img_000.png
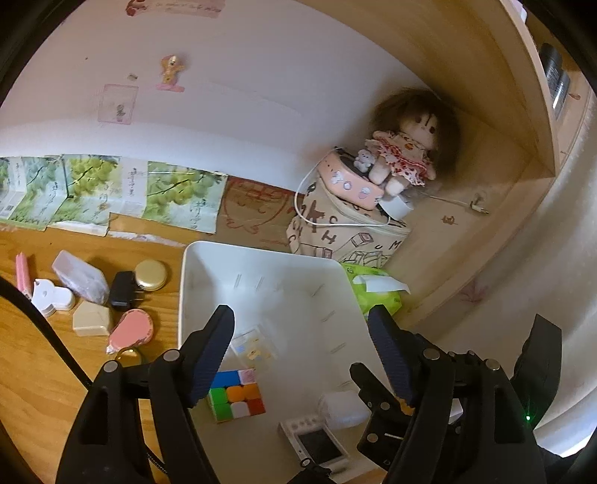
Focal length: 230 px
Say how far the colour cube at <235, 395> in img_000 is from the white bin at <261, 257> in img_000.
18.7 centimeters
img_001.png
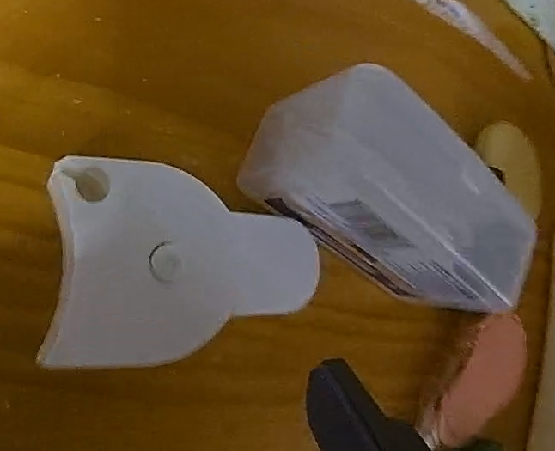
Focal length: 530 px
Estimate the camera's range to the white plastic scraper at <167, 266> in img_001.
13.1 centimeters
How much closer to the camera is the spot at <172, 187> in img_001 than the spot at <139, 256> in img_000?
17.0 centimeters
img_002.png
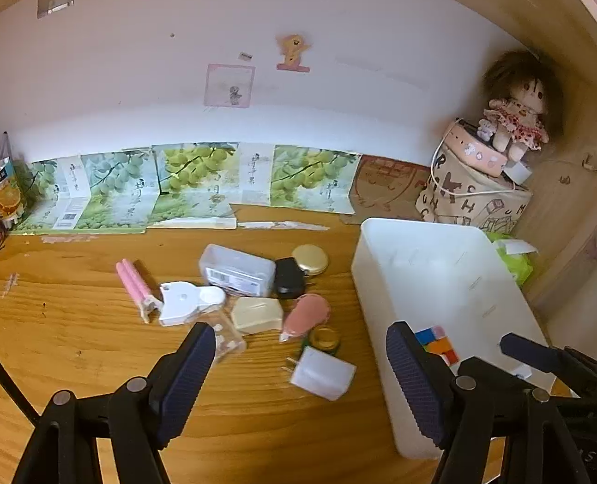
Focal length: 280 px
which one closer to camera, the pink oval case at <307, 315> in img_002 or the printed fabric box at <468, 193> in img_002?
the pink oval case
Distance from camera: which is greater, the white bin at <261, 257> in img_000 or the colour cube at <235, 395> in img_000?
the white bin
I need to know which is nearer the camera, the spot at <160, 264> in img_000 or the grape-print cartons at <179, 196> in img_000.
the spot at <160, 264> in img_000
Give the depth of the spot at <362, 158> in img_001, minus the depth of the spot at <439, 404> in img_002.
6.1 centimeters
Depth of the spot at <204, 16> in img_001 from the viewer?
16.8 centimeters
